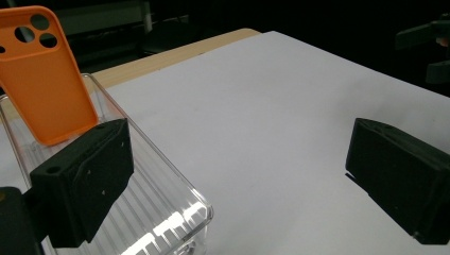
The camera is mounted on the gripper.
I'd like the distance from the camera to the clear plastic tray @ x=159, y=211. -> The clear plastic tray @ x=159, y=211 sits about 24.5 cm away.
